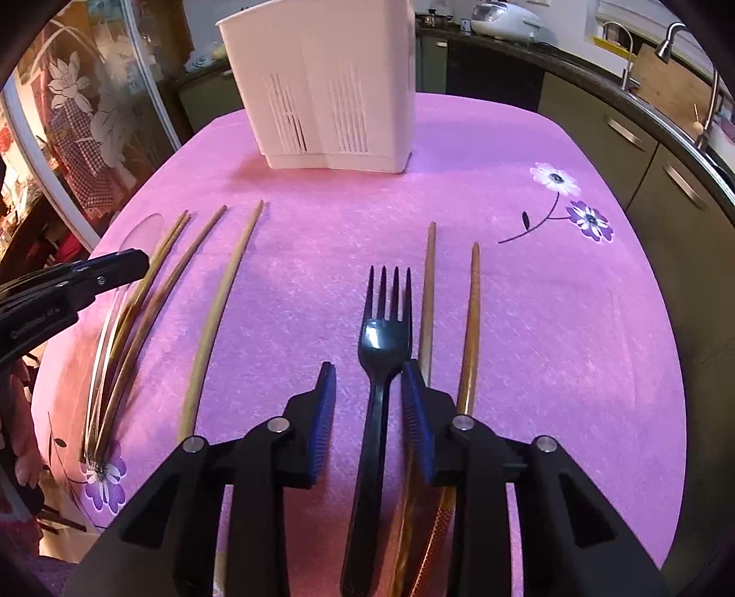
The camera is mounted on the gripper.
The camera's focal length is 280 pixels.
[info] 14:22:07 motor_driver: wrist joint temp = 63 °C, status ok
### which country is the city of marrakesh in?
marrakesh is in morocco.

### Check whether the distance from the camera to point column 304, row 302 exceeds 20 centimetres. Return a boolean.
False

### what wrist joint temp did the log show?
63 °c

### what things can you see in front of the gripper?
there's a black fork, some chopsticks, a spoon and a pale container with slots.

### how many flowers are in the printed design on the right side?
two

### Give me the depth of point column 143, row 267. Roughly is fine. Write numbers in words.
Fourteen centimetres

### How much more distant than the black plastic fork @ column 383, row 331 is point column 187, row 181? Roughly is fine. Write numbers in words.
Twelve centimetres

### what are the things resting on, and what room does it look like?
they're on a table with a pink cloth in what looks like a kitchen.

